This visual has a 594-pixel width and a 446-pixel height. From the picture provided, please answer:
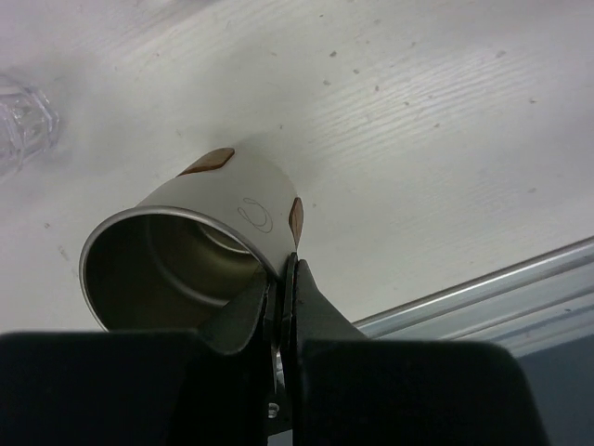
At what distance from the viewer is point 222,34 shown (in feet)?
0.64

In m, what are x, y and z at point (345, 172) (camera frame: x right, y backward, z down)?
(0.028, -0.233, -0.034)

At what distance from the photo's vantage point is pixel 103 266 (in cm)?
14.0

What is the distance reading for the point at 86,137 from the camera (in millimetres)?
220

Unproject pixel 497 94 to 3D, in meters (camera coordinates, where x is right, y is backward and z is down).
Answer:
(0.115, -0.211, -0.077)

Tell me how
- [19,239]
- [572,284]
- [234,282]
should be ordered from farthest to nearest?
[572,284] → [19,239] → [234,282]

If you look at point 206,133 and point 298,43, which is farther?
point 206,133

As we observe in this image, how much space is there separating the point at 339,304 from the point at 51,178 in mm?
217

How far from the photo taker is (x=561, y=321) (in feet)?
0.95

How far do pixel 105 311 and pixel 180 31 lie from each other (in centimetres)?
14.9

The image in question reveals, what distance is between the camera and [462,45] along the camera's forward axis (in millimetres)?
199

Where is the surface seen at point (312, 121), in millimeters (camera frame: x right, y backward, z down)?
(6, -217, -63)

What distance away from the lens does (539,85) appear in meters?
0.21

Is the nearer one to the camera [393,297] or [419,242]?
[419,242]

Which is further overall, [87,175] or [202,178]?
[87,175]

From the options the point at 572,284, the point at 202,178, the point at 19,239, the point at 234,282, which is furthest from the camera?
the point at 572,284

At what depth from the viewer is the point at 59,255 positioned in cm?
25.8

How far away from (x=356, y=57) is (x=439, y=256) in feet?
0.49

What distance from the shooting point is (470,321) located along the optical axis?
0.939ft

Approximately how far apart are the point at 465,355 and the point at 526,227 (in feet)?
0.84

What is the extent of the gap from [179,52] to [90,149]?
83mm

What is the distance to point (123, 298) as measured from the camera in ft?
0.49

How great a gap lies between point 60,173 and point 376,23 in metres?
0.21
